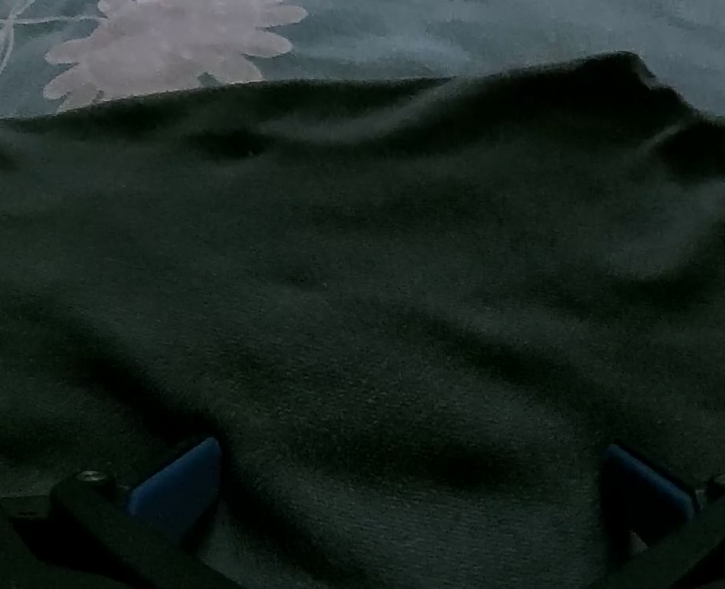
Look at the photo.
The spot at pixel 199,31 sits 10.5in from the camera.
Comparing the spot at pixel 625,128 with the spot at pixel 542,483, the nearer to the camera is the spot at pixel 542,483.
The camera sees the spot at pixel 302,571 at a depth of 5.4in.
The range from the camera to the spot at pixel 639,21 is 9.3in.
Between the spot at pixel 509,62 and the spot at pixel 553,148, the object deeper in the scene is the spot at pixel 509,62.
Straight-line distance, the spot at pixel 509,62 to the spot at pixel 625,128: 2.5in.
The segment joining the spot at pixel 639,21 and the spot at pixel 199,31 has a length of 8.4in.
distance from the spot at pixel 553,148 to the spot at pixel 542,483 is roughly 4.4in
